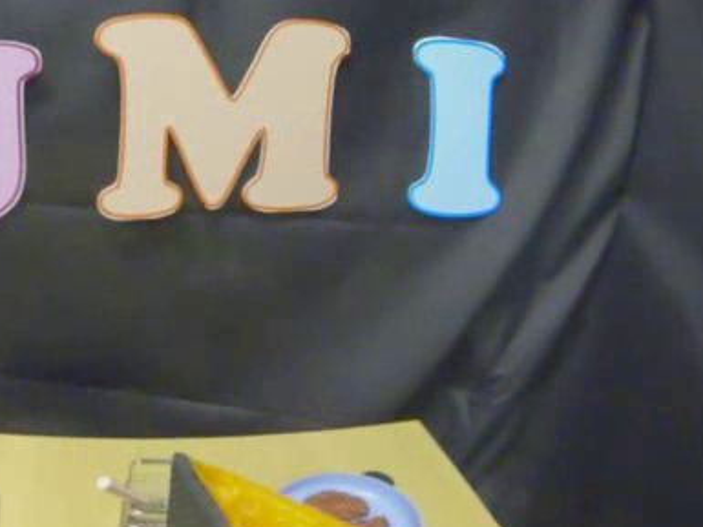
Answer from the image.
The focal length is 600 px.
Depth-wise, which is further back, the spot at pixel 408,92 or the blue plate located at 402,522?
The spot at pixel 408,92 is further away.
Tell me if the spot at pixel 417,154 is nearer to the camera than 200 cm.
yes
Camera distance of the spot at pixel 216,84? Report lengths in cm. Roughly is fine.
Approximately 73 cm.
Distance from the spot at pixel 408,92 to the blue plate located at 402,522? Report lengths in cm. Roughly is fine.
Roughly 64 cm.
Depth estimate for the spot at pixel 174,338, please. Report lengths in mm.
About 828 mm.
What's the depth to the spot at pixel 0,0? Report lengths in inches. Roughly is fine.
It's 23 in away.
